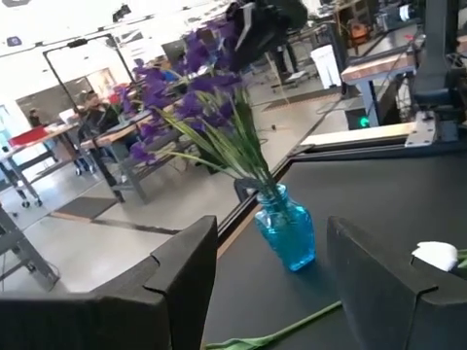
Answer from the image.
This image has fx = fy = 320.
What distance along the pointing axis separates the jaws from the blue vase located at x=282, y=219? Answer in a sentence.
Along the gripper's pointing direction, the blue vase located at x=282, y=219 lies ahead of the fingertips by 32.0 cm.
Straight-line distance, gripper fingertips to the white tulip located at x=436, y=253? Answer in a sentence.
From the fingertips, the distance to the white tulip located at x=436, y=253 comes to 35.9 cm.
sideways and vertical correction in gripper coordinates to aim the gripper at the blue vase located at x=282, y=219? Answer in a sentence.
The sideways and vertical offset from the gripper's axis to the blue vase located at x=282, y=219 is 4.0 cm to the right and 16.0 cm down.
